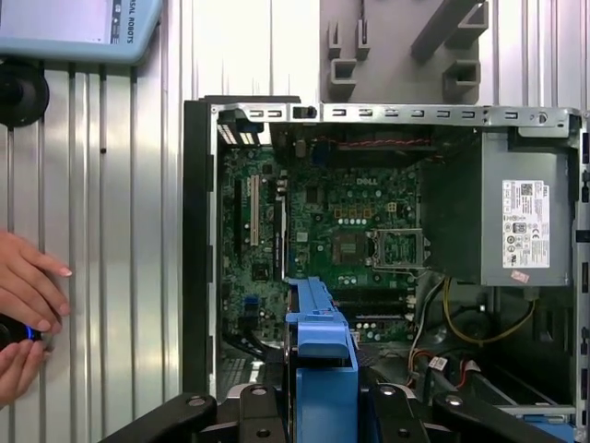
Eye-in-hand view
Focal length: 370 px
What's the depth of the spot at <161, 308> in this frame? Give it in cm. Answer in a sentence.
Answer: Judging by eye, the spot at <161, 308> is 47.7 centimetres from the camera.
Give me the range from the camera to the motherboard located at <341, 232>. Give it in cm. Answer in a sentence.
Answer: Judging by eye, the motherboard located at <341, 232> is 46.3 centimetres from the camera.
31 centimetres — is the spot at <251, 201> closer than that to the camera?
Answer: No
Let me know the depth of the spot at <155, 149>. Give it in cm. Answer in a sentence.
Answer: Judging by eye, the spot at <155, 149> is 48.0 centimetres from the camera.
